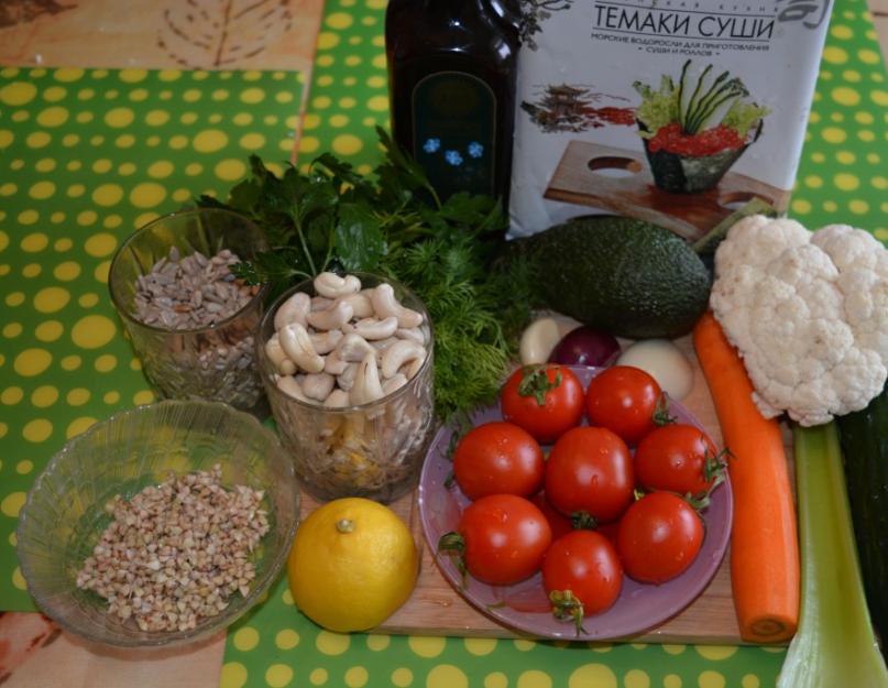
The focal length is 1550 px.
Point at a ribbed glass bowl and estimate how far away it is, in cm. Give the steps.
Location: (128, 473)
Edges: (22, 570), (277, 440)
Size in pixels = √((277 − 22)² + (570 − 440)²) = 286 px
True size ≈ 14.3 cm
Distance = focal length × true size ÷ size in pixels = 1550 × 14.3 ÷ 286 = 77.5 cm
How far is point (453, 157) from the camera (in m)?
0.827
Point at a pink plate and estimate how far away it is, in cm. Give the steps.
Location: (529, 591)
Edges: (421, 516), (703, 589)
Size in pixels = √((703 − 421)² + (589 − 516)²) = 291 px
True size ≈ 13.8 cm
Distance = focal length × true size ÷ size in pixels = 1550 × 13.8 ÷ 291 = 73.5 cm
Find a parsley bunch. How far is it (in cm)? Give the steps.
Location: (399, 253)
Edges: (251, 164), (518, 329)
Size in pixels = √((518 − 251)² + (329 − 164)²) = 314 px
True size ≈ 16.4 cm
Distance = focal length × true size ÷ size in pixels = 1550 × 16.4 ÷ 314 = 81.0 cm
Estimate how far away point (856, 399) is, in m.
0.769
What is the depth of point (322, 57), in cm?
101.1
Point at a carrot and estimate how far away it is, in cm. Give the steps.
Location: (753, 494)
Edges: (710, 313), (779, 640)
Size in pixels = √((779 − 710)² + (640 − 313)²) = 334 px
True size ≈ 16.4 cm
Distance = focal length × true size ÷ size in pixels = 1550 × 16.4 ÷ 334 = 76.1 cm
